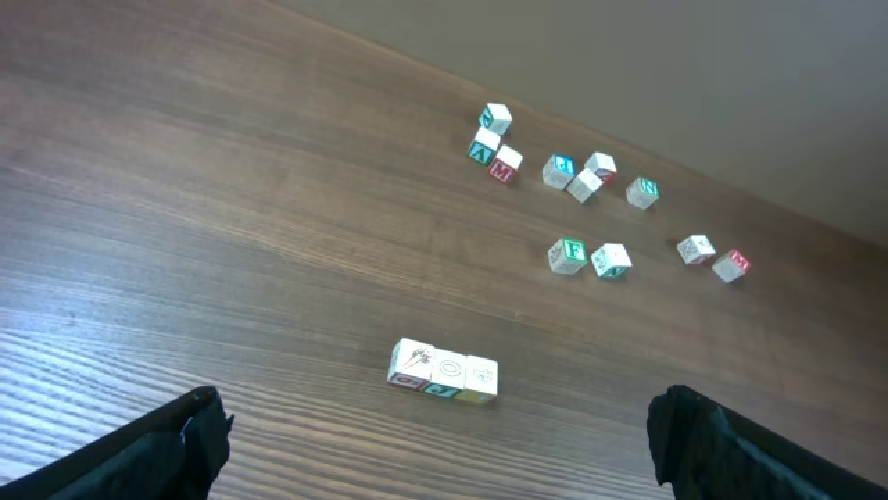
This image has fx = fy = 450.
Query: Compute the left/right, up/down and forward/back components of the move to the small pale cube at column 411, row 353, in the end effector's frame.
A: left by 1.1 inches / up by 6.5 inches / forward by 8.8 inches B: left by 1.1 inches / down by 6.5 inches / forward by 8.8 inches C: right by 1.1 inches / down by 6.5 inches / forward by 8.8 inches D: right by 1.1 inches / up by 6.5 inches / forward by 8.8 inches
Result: B
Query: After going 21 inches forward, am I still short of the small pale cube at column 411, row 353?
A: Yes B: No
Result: B
